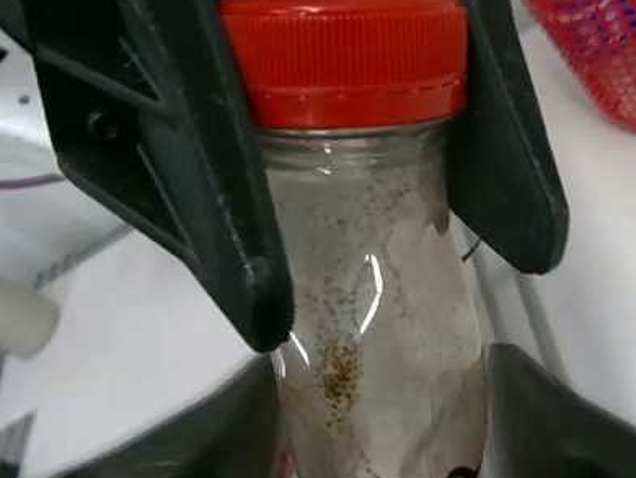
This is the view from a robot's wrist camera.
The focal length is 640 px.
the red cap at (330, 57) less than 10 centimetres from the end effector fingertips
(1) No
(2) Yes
2
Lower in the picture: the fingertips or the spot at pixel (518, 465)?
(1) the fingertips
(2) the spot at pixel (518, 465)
2
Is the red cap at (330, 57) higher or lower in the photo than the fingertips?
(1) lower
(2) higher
2
